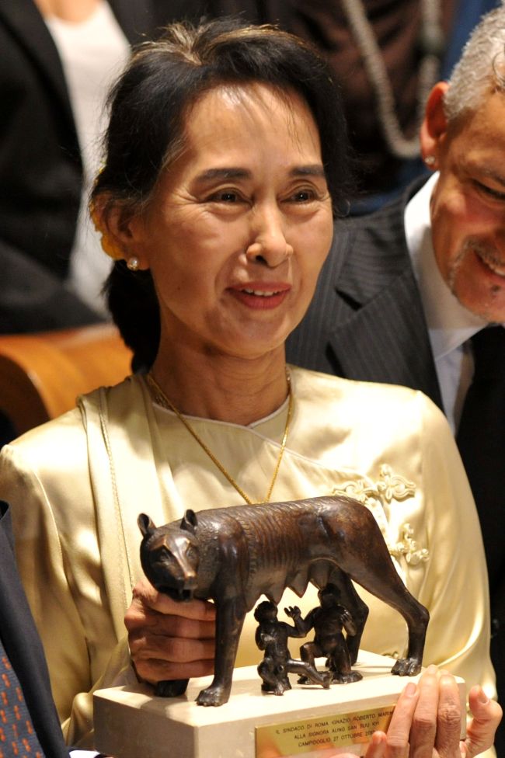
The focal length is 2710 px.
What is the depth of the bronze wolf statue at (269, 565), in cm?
189.6
